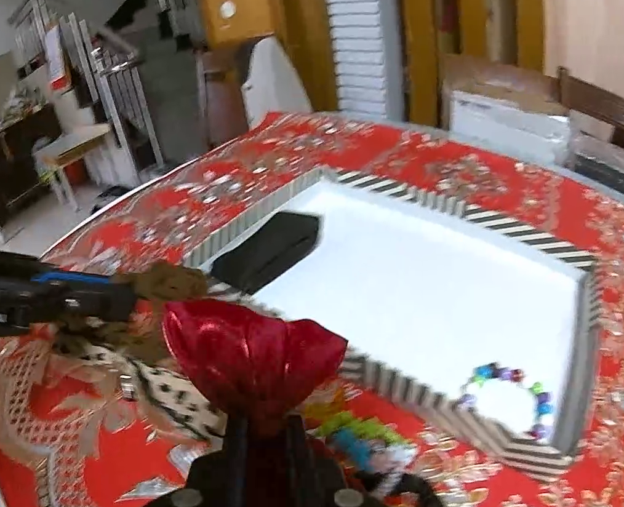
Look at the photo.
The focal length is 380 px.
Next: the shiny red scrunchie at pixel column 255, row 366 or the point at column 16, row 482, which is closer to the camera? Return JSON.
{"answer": "shiny red scrunchie at pixel column 255, row 366"}
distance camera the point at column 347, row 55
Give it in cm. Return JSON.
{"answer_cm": 119.1}
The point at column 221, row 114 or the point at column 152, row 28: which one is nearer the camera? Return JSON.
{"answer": "point at column 221, row 114"}
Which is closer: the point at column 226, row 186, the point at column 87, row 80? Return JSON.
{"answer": "point at column 226, row 186"}
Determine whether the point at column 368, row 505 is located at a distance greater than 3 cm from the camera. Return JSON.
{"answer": true}
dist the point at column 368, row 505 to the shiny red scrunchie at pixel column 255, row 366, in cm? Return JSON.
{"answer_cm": 6.5}
